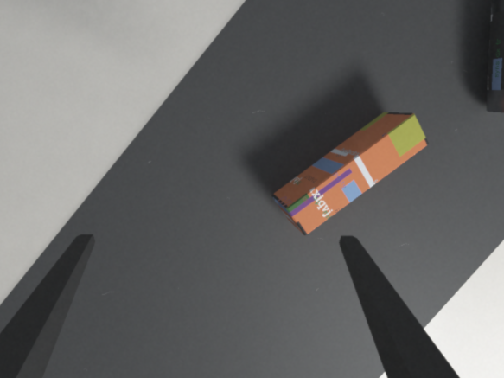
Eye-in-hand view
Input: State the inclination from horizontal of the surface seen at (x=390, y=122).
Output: 90°.
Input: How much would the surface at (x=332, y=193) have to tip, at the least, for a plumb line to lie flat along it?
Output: 90°.
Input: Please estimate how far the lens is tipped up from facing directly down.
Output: 20°.
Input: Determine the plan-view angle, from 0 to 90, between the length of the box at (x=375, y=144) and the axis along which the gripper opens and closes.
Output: 36°.
